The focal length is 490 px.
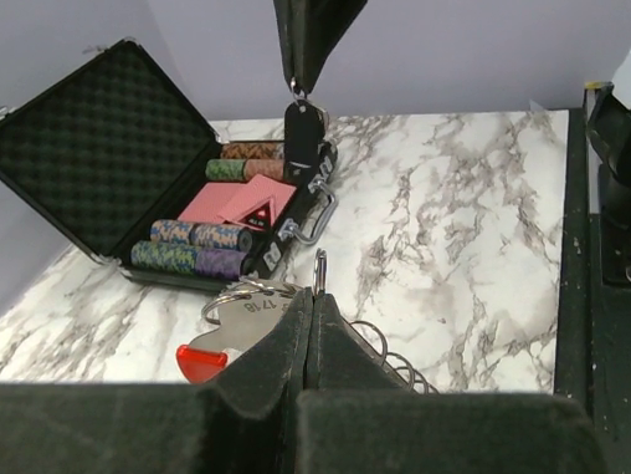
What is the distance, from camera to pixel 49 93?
0.640m

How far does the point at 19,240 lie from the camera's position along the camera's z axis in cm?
72.4

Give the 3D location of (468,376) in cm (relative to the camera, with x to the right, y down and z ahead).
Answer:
(14.1, 12.8, 43.8)

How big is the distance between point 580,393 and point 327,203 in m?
0.393

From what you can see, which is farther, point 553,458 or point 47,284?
point 47,284

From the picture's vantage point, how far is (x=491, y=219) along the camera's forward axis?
22.85 inches

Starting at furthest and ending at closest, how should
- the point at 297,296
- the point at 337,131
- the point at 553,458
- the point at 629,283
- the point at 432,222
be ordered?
the point at 337,131 > the point at 432,222 > the point at 629,283 > the point at 297,296 > the point at 553,458

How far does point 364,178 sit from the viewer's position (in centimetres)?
70.9

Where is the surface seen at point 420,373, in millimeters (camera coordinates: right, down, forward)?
(99, 129, 452)

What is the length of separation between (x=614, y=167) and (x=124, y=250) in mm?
583

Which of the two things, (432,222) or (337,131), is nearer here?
(432,222)

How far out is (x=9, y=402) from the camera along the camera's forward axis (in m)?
0.034

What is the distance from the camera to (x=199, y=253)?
0.601 m

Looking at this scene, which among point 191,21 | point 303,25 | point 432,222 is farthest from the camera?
point 191,21

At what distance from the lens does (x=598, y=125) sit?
46.3cm

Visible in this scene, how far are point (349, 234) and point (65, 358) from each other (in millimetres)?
379

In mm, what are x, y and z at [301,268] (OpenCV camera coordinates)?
(-17, 38, 603)

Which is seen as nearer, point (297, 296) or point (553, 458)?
point (553, 458)

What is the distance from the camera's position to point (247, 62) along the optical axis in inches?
36.02

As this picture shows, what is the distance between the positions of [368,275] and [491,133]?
31.6 cm

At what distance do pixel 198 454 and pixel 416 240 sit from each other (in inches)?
22.23

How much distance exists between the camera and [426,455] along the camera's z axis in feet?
0.100

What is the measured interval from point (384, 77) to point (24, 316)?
660mm
